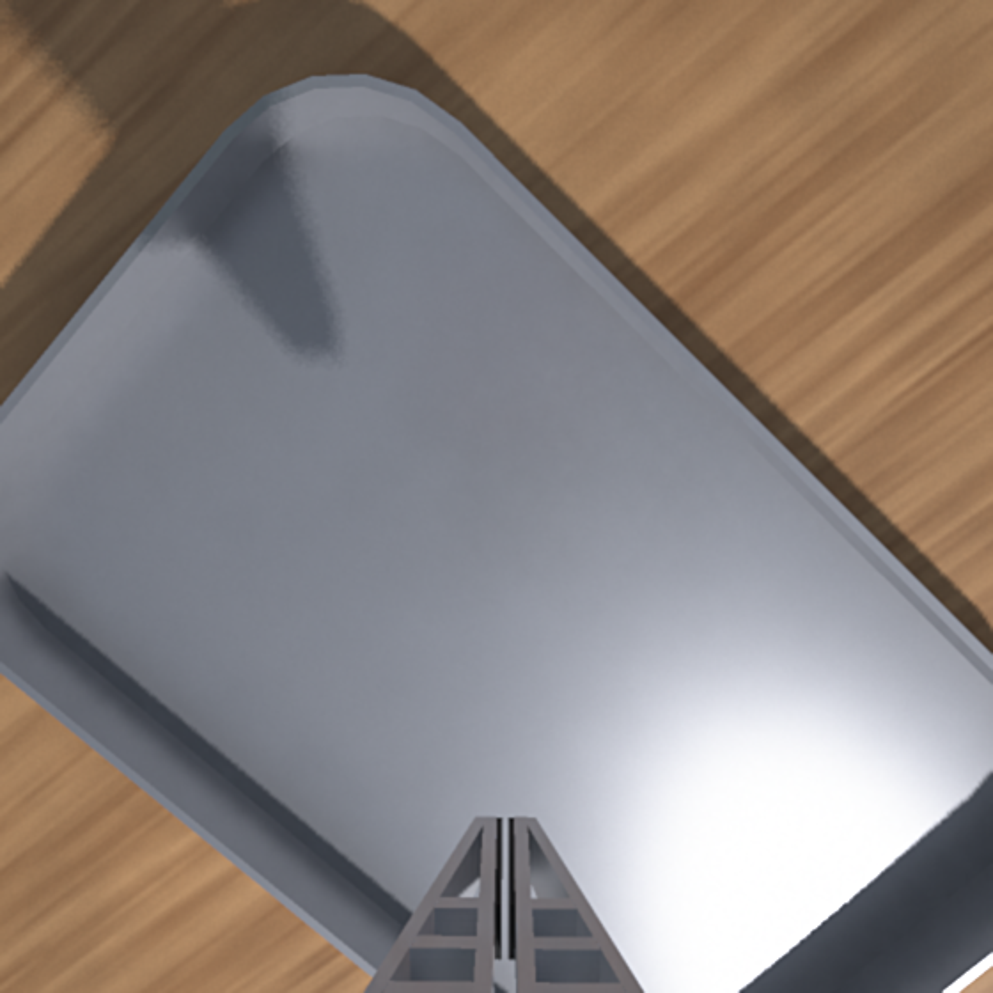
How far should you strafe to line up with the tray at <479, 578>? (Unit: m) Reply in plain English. Estimate: 0.008 metres to the left.
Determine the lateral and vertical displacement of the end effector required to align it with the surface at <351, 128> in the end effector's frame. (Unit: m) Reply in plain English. Shift it 0.041 metres to the left and 0.152 metres up.
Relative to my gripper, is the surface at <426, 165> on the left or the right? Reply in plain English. Easy: left.
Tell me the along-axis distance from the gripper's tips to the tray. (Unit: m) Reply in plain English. Close to 0.088 metres.
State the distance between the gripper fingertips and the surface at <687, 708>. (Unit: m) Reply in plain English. 0.105 metres, roughly.
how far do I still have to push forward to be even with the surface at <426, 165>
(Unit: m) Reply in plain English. It's 0.084 metres.
